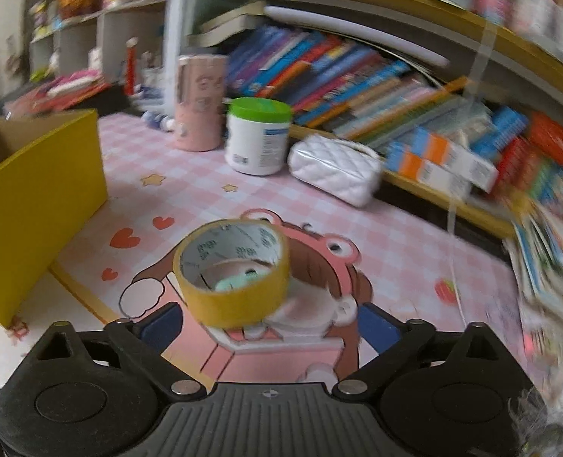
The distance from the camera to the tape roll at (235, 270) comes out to 263 millimeters.
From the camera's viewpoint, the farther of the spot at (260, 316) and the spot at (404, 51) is the spot at (404, 51).
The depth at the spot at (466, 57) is 358 millimeters.
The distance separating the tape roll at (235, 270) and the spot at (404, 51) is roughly 424 millimeters.
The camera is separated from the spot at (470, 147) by 397 millimeters.
